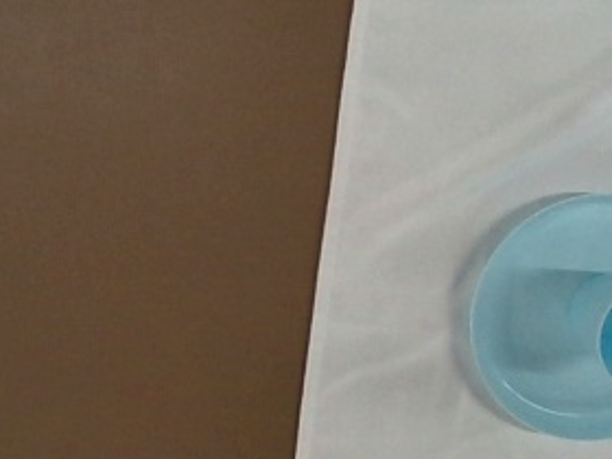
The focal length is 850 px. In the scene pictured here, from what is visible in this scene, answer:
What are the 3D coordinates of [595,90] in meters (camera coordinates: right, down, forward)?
(0.205, -0.097, 0.612)

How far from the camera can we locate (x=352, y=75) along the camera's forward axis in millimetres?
606

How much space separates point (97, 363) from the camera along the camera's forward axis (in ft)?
2.056

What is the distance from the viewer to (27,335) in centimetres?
62.2

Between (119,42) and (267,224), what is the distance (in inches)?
6.46

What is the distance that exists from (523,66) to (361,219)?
0.156m

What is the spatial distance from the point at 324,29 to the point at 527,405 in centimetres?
31.3

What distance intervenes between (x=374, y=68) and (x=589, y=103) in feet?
0.507

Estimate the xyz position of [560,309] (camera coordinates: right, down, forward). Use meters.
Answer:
(0.188, 0.060, 0.628)

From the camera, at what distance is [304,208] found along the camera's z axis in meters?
0.617

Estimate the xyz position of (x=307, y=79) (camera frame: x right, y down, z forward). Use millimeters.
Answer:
(0, -104, 606)

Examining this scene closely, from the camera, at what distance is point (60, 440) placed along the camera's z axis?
63.3 cm

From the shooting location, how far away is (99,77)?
60.1 centimetres

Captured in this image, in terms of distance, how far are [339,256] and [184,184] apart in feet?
0.406

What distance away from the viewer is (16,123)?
60.3 centimetres

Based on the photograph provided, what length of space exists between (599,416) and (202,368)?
303mm

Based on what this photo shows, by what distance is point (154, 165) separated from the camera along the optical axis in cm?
61.0

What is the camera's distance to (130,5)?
0.595m
